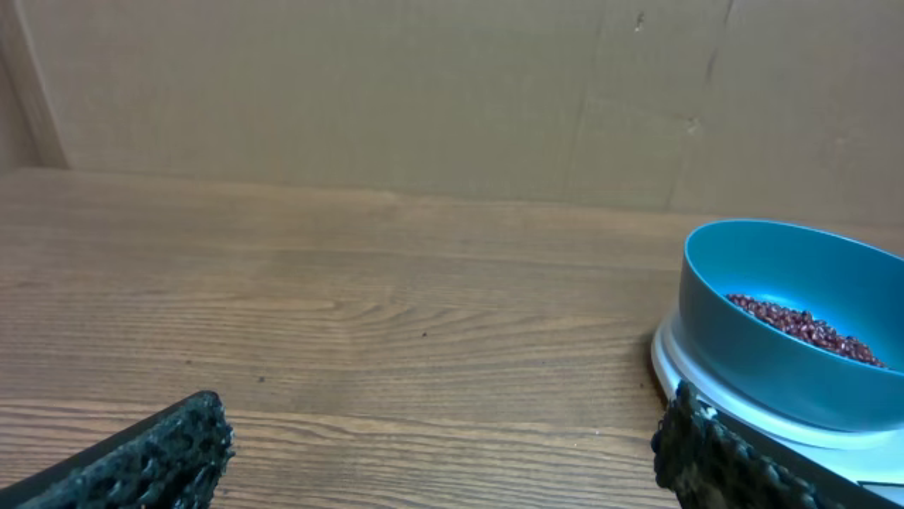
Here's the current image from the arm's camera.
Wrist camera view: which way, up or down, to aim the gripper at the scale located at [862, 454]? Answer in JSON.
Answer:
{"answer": "down"}
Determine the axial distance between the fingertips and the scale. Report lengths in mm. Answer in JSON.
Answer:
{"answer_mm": 119}
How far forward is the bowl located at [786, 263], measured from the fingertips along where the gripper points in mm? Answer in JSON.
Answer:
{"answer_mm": 249}
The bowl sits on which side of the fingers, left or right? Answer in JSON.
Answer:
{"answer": "right"}
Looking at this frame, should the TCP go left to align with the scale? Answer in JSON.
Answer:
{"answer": false}
